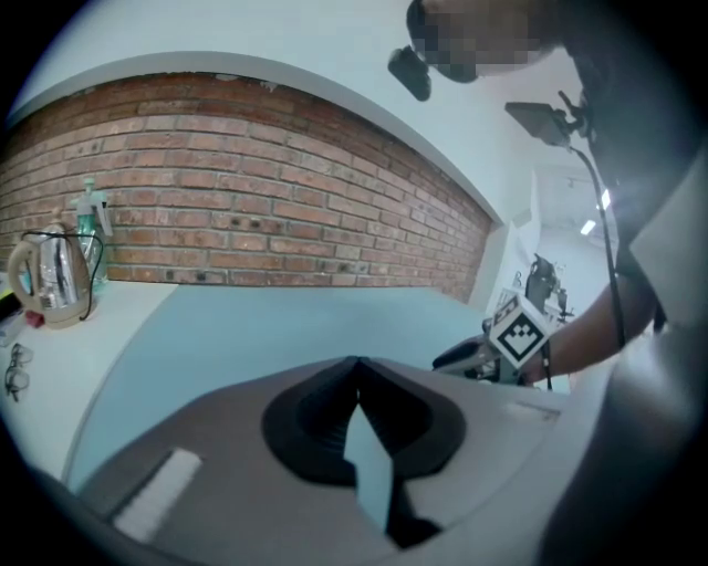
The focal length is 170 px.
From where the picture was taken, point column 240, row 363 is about 0.232 m away.
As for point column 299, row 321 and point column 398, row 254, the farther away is point column 398, row 254.
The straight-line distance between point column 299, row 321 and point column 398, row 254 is 0.574 m.
